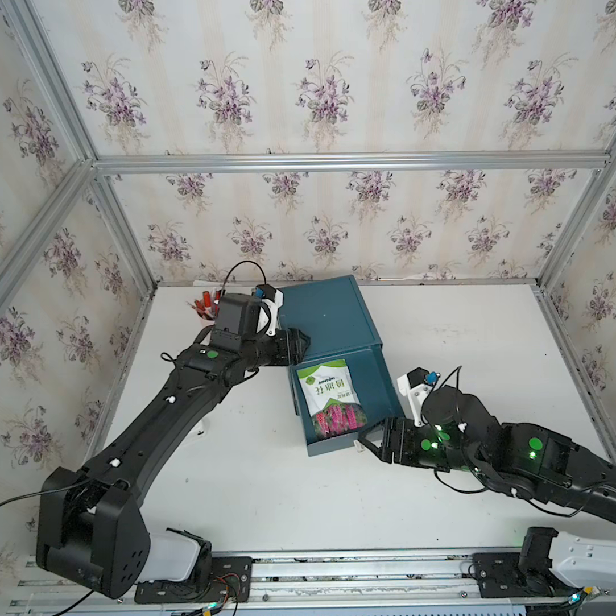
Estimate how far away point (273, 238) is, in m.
1.154
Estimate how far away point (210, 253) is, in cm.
117.9
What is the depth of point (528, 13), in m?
0.778
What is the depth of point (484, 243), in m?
1.185
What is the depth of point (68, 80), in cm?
83.3
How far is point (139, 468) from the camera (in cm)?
44.1
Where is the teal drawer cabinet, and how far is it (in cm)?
(335, 316), 86.1 cm
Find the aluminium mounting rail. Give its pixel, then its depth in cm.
(512, 578), 74.2 cm
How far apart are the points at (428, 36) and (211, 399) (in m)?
0.786
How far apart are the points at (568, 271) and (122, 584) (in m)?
1.231
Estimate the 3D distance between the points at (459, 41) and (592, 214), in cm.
55.3
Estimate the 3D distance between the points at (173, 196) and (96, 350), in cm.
42.1
